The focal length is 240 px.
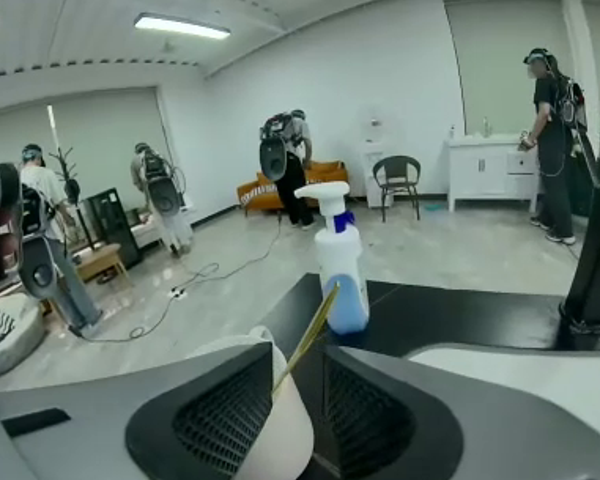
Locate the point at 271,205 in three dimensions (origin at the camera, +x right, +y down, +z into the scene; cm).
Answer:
(-43.6, -53.1, 360.2)

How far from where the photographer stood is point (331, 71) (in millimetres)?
2780

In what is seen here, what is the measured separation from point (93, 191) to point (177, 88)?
7.061 feet

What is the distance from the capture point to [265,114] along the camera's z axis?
353.8 centimetres

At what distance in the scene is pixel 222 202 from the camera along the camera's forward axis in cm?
443.5

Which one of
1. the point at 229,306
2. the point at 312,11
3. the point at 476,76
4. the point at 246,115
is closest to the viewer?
the point at 229,306

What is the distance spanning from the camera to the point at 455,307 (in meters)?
0.44

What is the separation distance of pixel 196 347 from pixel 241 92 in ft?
12.72

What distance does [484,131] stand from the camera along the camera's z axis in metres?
2.29

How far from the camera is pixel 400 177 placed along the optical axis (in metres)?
2.63

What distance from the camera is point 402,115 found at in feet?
8.65

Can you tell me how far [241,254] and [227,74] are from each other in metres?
3.25

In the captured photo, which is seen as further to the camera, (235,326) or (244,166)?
(244,166)

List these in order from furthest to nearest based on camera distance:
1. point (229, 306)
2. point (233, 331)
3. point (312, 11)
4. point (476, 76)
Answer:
point (312, 11) → point (476, 76) → point (229, 306) → point (233, 331)

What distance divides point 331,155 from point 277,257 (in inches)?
74.74

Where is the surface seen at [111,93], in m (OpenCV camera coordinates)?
(-2.819, -2.146, 2.602)

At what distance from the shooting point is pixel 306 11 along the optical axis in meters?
2.41

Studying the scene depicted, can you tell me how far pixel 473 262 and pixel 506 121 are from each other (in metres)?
2.02

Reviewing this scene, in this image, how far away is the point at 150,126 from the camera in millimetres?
3216

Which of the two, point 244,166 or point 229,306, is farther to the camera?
point 244,166

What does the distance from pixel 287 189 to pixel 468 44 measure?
9.359ft

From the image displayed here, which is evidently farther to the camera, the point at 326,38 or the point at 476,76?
the point at 326,38

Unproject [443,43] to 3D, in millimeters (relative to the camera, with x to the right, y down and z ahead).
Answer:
(1686, -2276, 2010)
